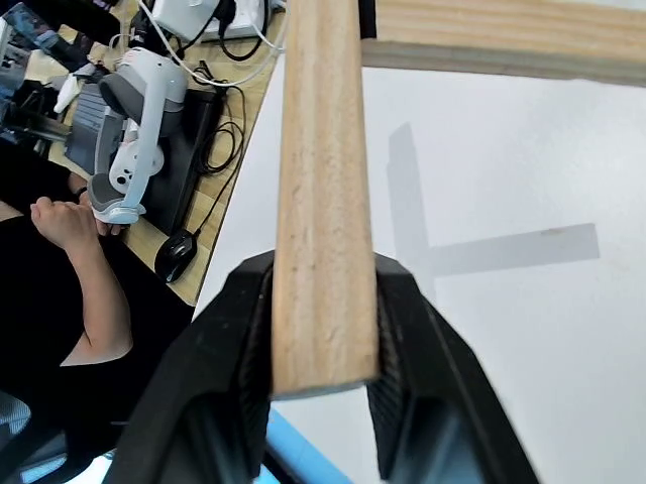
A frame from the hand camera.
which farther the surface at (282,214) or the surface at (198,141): The surface at (198,141).
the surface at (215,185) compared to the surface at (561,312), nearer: The surface at (561,312).
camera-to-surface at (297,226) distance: 7 centimeters.
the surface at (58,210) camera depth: 59 centimeters.
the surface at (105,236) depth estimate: 65 centimeters.
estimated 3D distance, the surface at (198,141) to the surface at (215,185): 8 centimeters.
